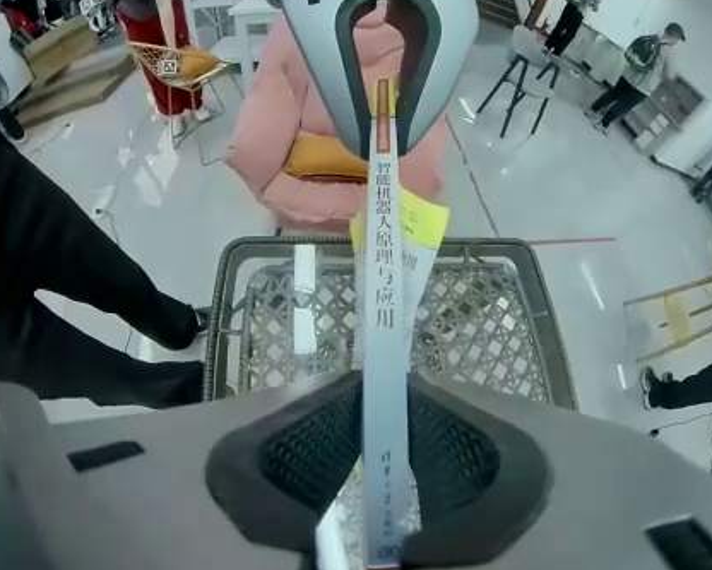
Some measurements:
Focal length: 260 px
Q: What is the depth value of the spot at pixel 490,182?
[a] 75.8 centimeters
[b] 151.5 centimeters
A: [b] 151.5 centimeters
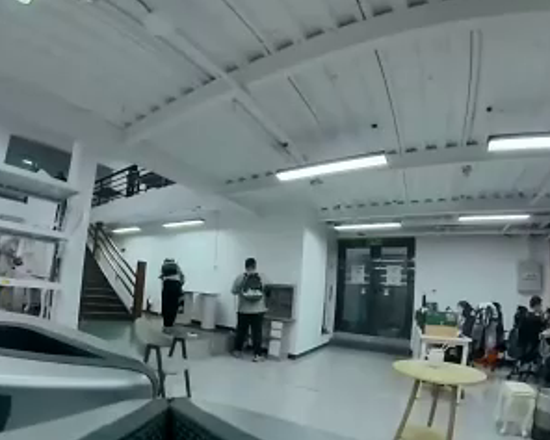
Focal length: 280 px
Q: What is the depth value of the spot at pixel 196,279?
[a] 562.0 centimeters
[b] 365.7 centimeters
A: [a] 562.0 centimeters
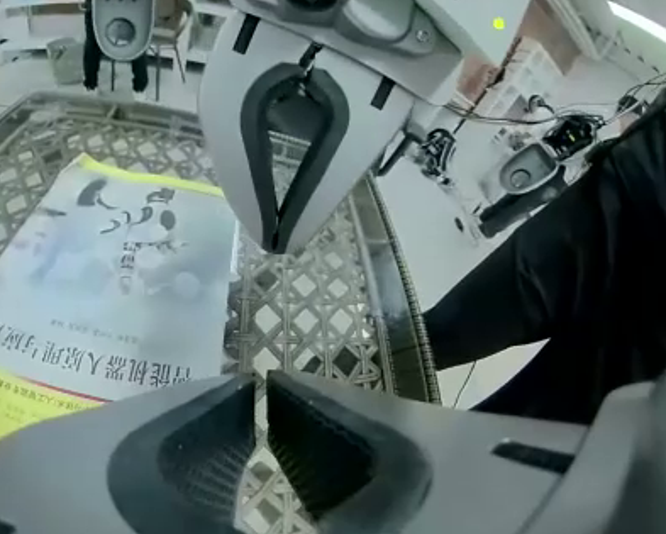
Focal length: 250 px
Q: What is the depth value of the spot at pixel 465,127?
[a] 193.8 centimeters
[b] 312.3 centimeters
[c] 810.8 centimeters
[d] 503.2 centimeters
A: [b] 312.3 centimeters
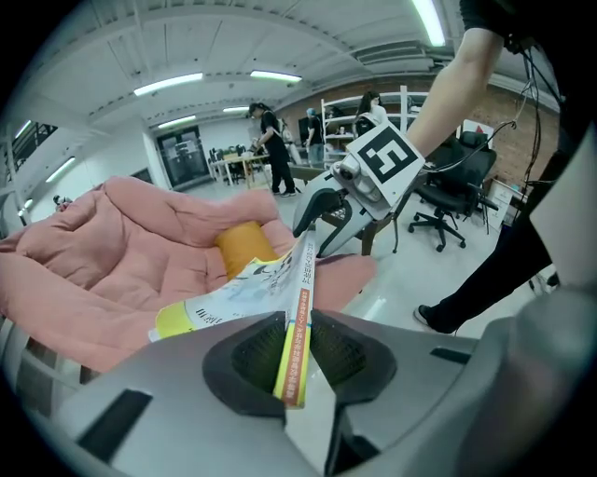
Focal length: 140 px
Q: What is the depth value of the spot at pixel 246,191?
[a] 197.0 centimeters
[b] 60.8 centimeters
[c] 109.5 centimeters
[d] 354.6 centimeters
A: [b] 60.8 centimeters
